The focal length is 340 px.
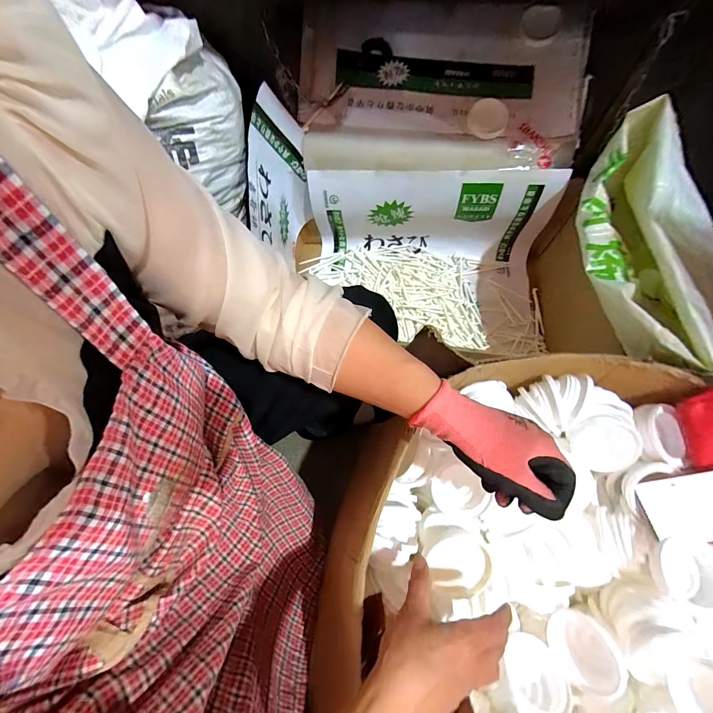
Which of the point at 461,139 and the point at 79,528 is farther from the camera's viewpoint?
the point at 461,139

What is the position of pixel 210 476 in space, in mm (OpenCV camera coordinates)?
(-154, 127, 358)

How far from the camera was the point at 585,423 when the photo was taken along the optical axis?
435 mm

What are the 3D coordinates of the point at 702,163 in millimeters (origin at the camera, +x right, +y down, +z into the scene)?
(722, -401, 706)

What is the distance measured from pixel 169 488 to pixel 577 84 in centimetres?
100.9

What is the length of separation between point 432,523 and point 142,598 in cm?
31.7

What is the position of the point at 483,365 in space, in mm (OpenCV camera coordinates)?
(158, 11, 419)

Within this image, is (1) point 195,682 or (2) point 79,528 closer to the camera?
(2) point 79,528

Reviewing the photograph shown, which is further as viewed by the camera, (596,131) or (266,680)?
(596,131)

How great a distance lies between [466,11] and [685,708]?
100.9cm

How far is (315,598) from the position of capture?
0.52m

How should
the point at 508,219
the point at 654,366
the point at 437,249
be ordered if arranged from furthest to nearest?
the point at 437,249
the point at 508,219
the point at 654,366

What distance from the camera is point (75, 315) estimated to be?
181 millimetres

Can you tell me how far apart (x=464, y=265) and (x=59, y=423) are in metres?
0.93

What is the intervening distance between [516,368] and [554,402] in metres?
0.06

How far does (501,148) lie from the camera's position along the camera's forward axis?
0.72 metres

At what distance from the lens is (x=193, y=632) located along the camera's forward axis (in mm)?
352

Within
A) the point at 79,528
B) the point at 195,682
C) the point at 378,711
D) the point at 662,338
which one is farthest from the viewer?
the point at 662,338

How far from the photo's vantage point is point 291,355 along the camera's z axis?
0.32m

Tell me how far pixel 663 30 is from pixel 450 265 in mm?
531

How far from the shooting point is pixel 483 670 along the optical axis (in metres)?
0.28

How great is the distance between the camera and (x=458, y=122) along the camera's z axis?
2.326 feet

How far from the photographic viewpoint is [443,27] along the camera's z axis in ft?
2.25
